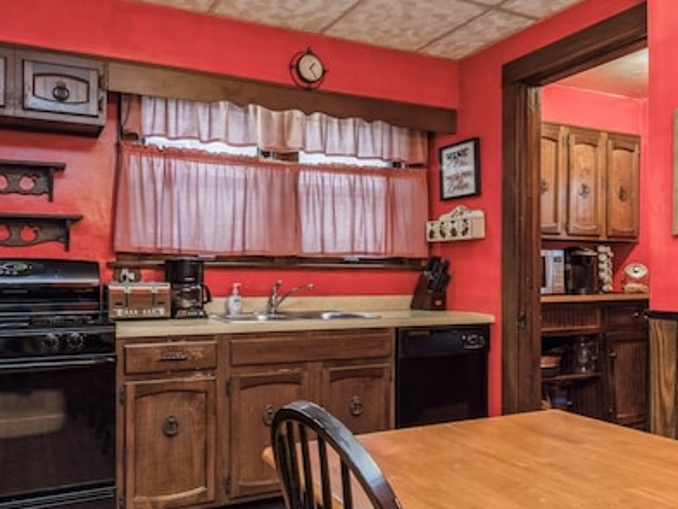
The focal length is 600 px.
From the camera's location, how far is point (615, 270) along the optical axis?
4960 mm

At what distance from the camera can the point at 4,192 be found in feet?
9.46

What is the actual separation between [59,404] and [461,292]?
2383 millimetres

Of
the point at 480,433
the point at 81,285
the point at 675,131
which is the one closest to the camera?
the point at 480,433

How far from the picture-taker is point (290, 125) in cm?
352

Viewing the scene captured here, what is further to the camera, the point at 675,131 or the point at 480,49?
the point at 480,49

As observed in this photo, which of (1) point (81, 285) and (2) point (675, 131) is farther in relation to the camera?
(1) point (81, 285)

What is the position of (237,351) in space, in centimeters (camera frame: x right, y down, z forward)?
(-47, 45, 276)

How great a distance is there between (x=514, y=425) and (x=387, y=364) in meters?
1.59

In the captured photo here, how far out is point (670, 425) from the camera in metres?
2.32

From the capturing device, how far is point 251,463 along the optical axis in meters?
2.77

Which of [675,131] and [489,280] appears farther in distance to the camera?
[489,280]

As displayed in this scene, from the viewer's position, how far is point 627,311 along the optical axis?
4.29 m

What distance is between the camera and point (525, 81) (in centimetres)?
340

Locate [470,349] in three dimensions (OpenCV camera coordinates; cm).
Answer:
(72, 53, 338)

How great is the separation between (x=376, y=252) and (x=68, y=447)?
211cm

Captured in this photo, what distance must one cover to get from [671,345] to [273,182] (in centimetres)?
215

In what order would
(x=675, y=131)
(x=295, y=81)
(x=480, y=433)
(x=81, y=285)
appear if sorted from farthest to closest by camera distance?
(x=295, y=81), (x=81, y=285), (x=675, y=131), (x=480, y=433)

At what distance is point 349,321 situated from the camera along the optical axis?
3.02 metres

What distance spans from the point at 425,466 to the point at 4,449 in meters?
1.87

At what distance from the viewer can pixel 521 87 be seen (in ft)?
11.2

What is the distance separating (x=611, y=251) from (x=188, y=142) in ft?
11.2

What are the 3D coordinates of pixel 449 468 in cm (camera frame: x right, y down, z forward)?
(22, 42, 118)
